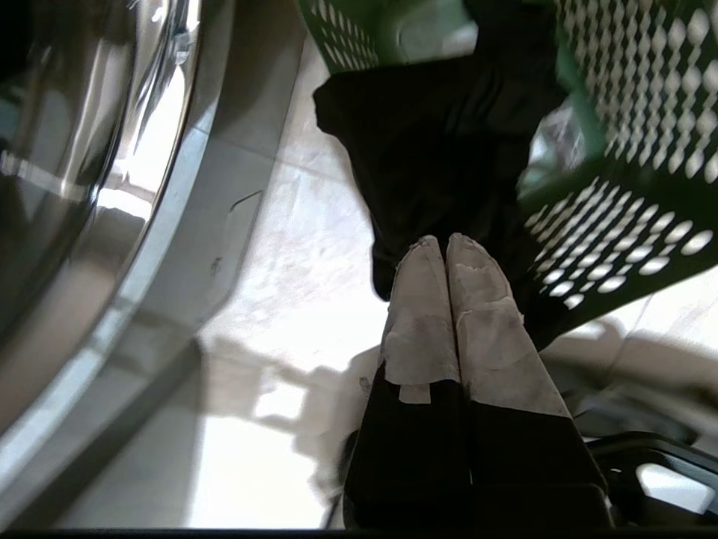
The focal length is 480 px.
- So how far away from us is the surface at <33, 260> in this picture? Reply in plain English.
- From the lens, the surface at <33, 260> is about 27.1 centimetres away.
- From this vantage point, how far off is the surface at <272, 510>? Reply in plain English.
- The z-distance from the camera to the surface at <272, 510> is 86.2 centimetres.
- Please report the distance between the lens and the surface at <126, 43>. Reply in plain English.
- Seen from the camera, the surface at <126, 43> lies at a depth of 26.1 centimetres.
- Of the surface at <298, 137> and the surface at <361, 354>, which lies nearer to the camera? Reply in plain English.
- Measured from the camera, the closer of the surface at <298, 137> and the surface at <361, 354> is the surface at <298, 137>.
- Can you tell how far the surface at <310, 386> is from the camera? Reply in plain English.
- The surface at <310, 386> is at a depth of 79.4 centimetres.
- Camera-to-surface at <321, 451> range? Reply in plain English.
- From the lens, the surface at <321, 451> is about 82.2 centimetres away.
